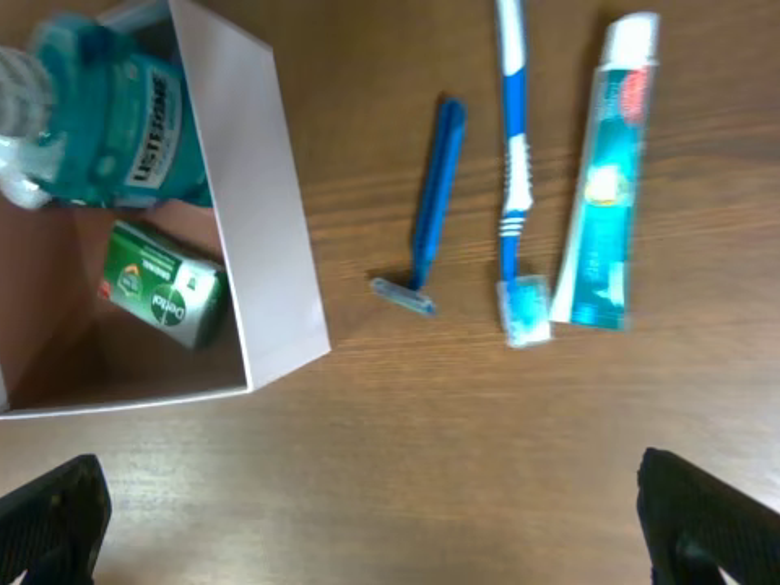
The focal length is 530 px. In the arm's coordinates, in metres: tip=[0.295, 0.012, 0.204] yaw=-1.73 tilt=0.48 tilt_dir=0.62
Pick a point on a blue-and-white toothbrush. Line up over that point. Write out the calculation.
Blue-and-white toothbrush: pixel (520, 290)
Spot straight below the gripper: (494, 319)
Offset right in the image ≈ 0.014 m
Offset up in the image ≈ 0.018 m
Image right, in the arm's axes = (cos(yaw), sin(yaw)) = (cos(-1.73), sin(-1.73)) = (-0.159, -0.987)
Image up, in the arm's axes = (-sin(yaw), cos(yaw)) = (0.987, -0.159)
Move = offset right * image right + offset up * image up = 0.014 * (-0.159, -0.987) + 0.018 * (0.987, -0.159) = (0.016, -0.017) m
Goal = tip + move = (0.295, 0.012) + (0.016, -0.017) = (0.311, -0.005) m
Distance to move = sqrt(0.016^2 + (-0.017)^2) = 0.023 m
Lined up already (within 0.02 m)? 0.023 >= 0.02, so no
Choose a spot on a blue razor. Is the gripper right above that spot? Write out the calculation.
Blue razor: pixel (405, 294)
Spot straight below the gripper: (494, 319)
Offset right in the image ≈ -0.050 m
Offset up in the image ≈ 0.012 m
Image right, in the arm's axes = (cos(yaw), sin(yaw)) = (cos(-1.73), sin(-1.73)) = (-0.159, -0.987)
Image up, in the arm's axes = (-sin(yaw), cos(yaw)) = (0.987, -0.159)
Move = offset right * image right + offset up * image up = -0.050 * (-0.159, -0.987) + 0.012 * (0.987, -0.159) = (0.020, 0.047) m
Goal = tip + move = (0.295, 0.012) + (0.020, 0.047) = (0.315, 0.059) m
Distance to move = sqrt(0.020^2 + 0.047^2) = 0.051 m
Lined up (within 0.02 m)? 0.051 >= 0.02, so no
